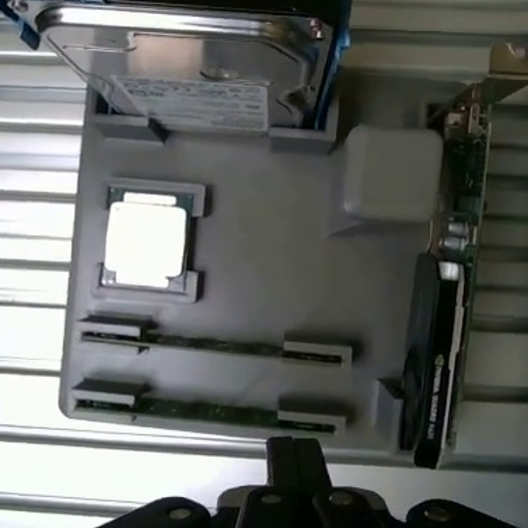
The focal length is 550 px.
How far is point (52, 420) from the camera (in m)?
0.320
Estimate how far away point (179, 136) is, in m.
0.311
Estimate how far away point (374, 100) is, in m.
0.309
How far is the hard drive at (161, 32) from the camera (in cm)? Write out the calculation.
True span ≈ 11.1 cm
Opposite edges: (5, 15), (339, 53)
Span in the image = √((339 - 5)² + (53 - 15)²) = 336 px
Depth = focal length × true span / span in the image = 550 × 11.1 / 336 = 18.2 cm
